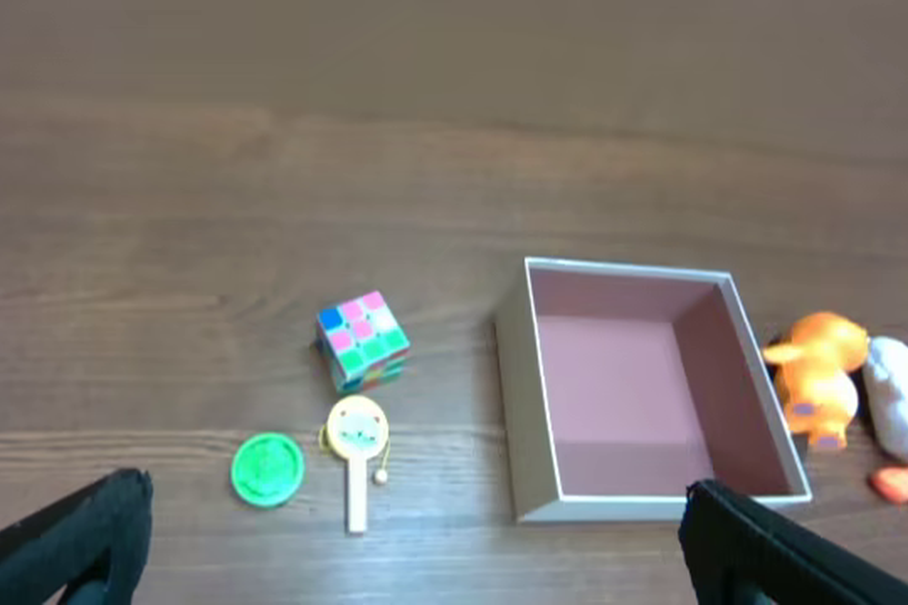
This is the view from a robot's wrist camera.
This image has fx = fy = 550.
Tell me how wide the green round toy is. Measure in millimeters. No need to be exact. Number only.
51

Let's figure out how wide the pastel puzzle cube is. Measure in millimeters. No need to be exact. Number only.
63

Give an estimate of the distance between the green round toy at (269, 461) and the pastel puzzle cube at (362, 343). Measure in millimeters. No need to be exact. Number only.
111

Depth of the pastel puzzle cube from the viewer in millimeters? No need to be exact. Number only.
425

